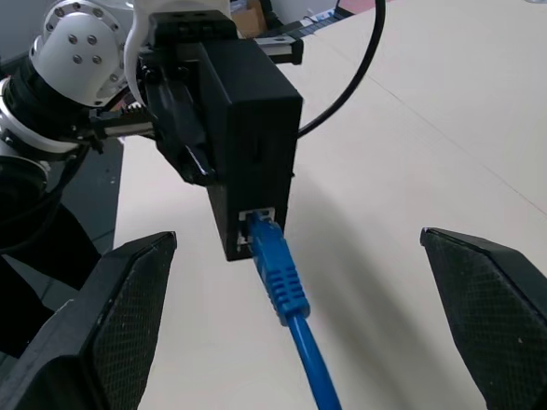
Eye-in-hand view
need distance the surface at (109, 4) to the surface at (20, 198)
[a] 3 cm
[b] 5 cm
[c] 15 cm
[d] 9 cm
c
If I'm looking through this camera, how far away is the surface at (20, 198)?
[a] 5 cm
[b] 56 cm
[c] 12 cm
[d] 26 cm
d
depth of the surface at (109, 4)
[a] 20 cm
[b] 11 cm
a
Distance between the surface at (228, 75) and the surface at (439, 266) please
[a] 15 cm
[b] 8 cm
b
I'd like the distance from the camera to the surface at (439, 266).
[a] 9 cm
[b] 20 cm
a
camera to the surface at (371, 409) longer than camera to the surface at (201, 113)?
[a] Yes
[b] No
a
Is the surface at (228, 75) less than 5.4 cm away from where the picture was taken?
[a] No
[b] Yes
a
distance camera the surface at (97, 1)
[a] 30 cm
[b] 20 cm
b
